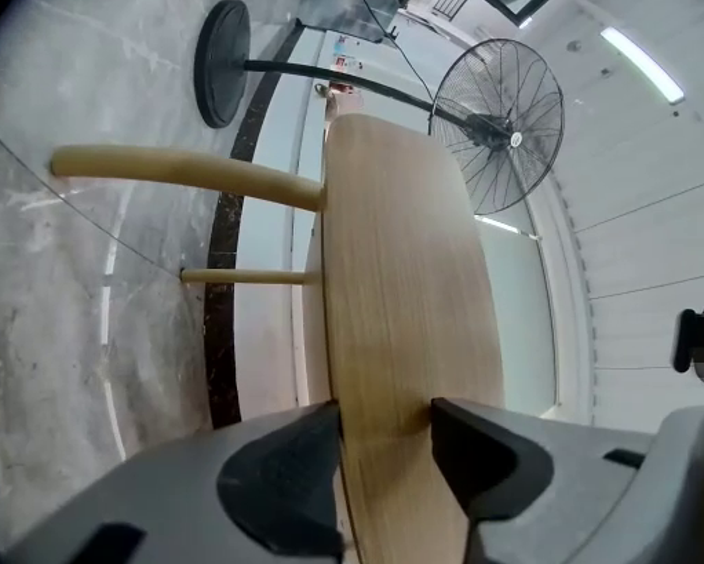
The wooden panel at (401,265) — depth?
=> 105 mm.
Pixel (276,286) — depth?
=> 679 mm.
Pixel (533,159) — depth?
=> 1649 mm.
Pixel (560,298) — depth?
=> 1432 mm.
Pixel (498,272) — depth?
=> 1325 mm.
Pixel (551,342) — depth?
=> 1397 mm.
